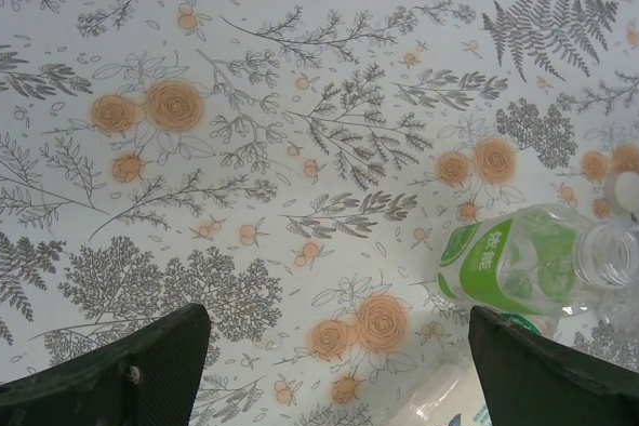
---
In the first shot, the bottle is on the right.
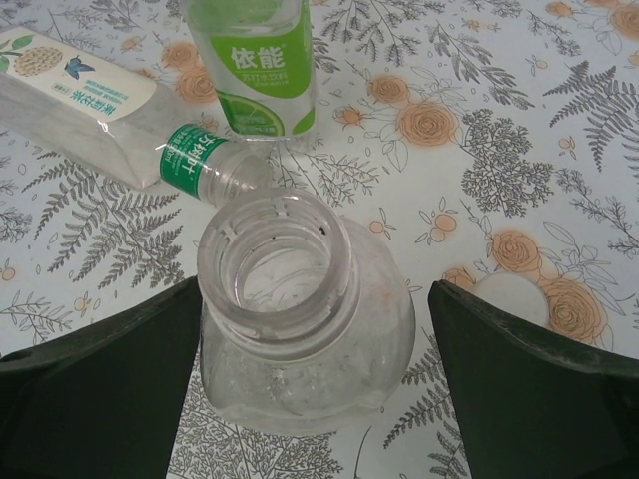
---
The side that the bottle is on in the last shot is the left.
